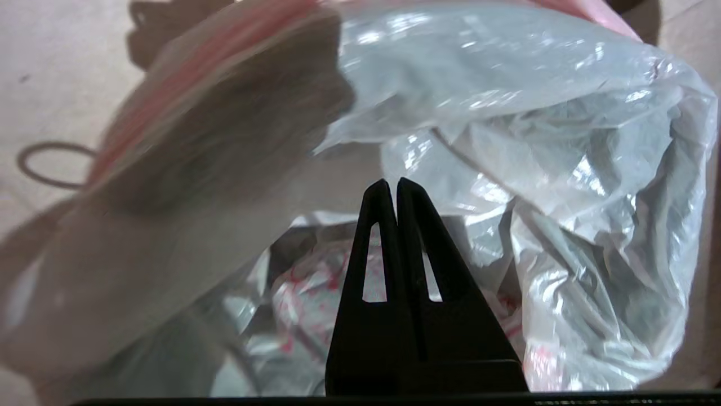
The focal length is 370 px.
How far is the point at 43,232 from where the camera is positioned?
349 mm

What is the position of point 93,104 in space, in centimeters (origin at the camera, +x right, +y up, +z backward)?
(-23.3, 9.0, -32.0)

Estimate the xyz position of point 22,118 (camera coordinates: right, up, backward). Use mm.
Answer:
(-286, 75, -310)

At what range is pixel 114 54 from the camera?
311mm

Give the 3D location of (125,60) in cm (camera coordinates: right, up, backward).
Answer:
(-20.1, 12.6, -31.5)

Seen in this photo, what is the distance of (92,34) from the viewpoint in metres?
0.30

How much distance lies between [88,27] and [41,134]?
0.333 ft

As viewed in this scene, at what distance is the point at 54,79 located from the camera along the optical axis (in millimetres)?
306

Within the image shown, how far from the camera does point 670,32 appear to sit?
0.43 metres

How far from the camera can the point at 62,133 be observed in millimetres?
322

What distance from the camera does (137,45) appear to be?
0.31m

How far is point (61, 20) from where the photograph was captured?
0.29 meters

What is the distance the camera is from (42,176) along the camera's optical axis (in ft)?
1.08

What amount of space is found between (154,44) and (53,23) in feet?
0.23

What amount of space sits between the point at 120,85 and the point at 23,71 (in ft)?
0.22
